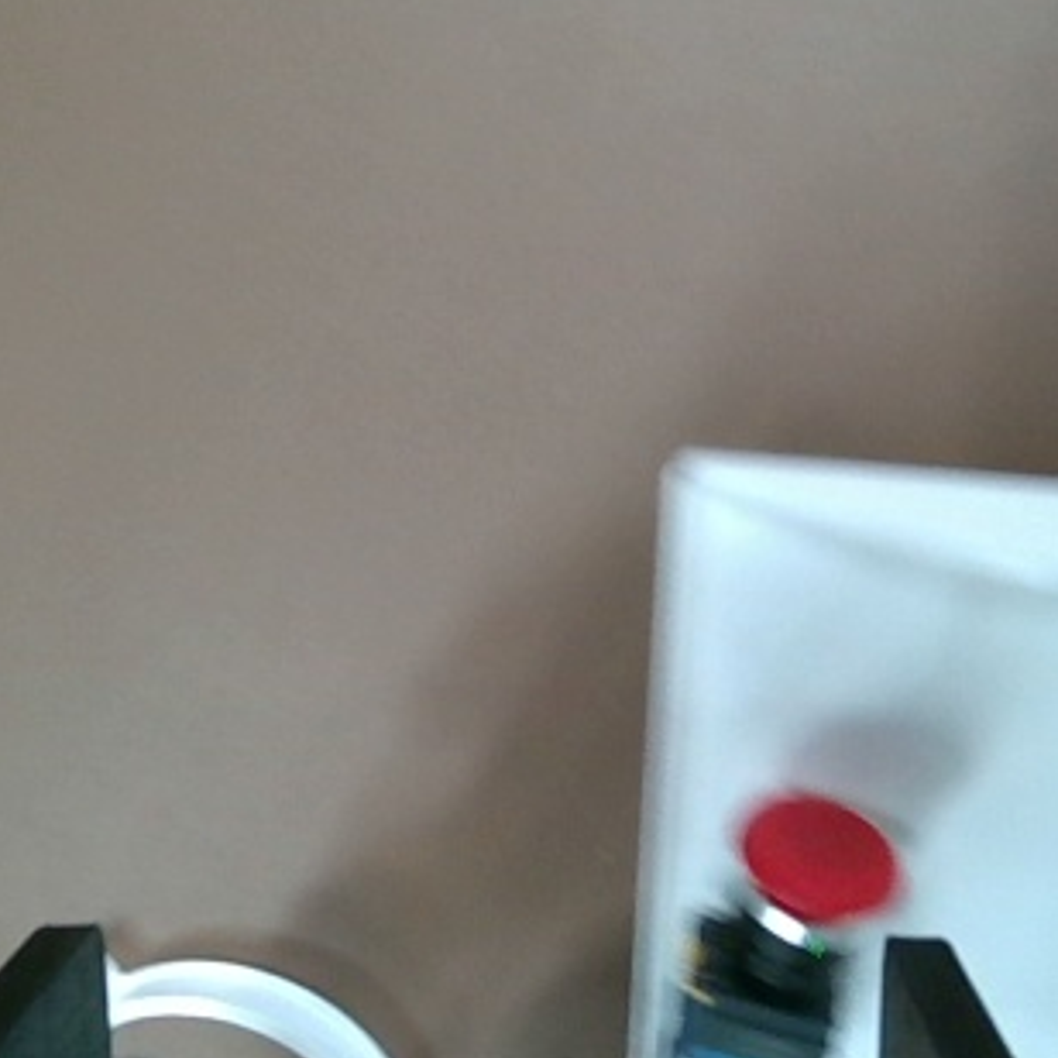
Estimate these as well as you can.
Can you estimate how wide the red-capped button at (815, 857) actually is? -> About 3.3 centimeters.
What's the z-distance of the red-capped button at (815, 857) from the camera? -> About 29.4 centimeters.
